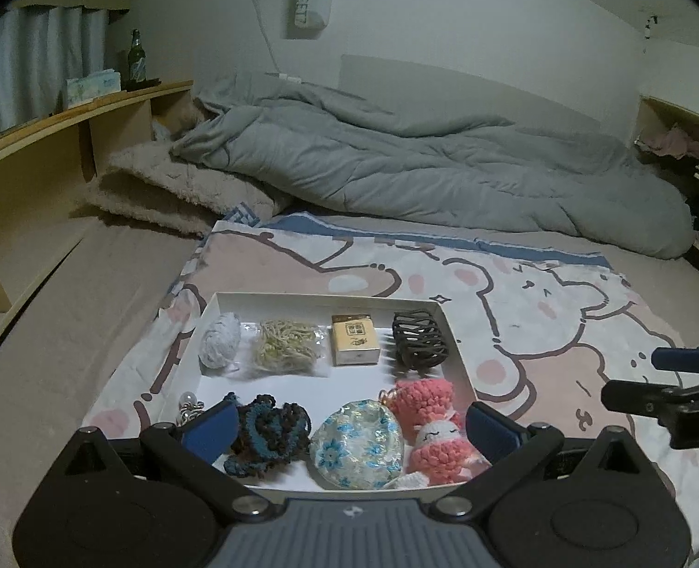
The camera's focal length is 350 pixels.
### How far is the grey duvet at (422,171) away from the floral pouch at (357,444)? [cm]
73.2 centimeters

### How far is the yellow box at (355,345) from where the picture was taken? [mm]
418 millimeters

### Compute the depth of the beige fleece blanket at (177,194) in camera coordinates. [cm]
65.1 centimeters

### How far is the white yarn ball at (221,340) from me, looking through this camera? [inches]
14.9 inches

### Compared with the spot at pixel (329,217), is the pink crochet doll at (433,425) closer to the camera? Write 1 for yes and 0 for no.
1

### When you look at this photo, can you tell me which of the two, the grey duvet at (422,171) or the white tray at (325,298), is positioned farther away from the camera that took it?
The grey duvet

